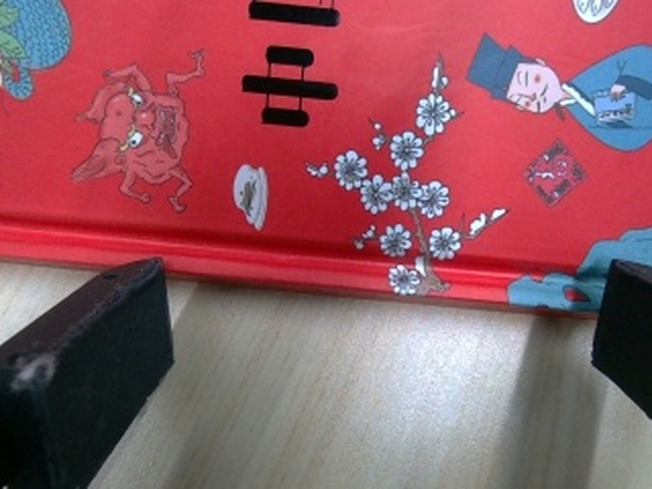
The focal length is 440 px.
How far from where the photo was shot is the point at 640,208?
0.089m

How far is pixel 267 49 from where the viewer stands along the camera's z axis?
0.093m

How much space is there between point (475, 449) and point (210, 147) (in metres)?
0.084

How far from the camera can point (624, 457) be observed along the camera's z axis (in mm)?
91

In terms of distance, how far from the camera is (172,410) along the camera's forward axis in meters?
0.093

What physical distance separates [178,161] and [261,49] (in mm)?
30

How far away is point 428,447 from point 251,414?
1.49 inches

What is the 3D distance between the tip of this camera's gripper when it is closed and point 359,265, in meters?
0.025

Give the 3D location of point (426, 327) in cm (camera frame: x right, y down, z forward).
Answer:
(2.3, 1.9, 10.0)

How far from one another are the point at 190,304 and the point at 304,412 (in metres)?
0.035

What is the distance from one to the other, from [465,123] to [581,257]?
1.43 inches

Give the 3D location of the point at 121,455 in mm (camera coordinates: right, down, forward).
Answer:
(-42, 43, 90)

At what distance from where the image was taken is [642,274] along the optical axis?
2.84 inches

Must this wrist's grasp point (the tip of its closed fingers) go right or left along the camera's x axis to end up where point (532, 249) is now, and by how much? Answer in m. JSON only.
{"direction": "right", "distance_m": 0.028}

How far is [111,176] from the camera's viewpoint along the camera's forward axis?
0.092 meters

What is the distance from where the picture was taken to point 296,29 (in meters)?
0.093

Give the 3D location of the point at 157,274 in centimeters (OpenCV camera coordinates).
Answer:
(-2.9, 0.5, 7.6)

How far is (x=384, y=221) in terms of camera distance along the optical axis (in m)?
0.089

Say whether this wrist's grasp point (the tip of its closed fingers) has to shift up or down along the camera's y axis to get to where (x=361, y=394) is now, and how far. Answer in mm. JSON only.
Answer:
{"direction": "down", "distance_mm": 26}

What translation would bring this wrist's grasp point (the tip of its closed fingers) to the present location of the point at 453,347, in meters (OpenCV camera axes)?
(0.014, 0.017, -0.014)

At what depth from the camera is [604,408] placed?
0.310 feet

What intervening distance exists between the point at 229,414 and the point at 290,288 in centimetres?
2.9
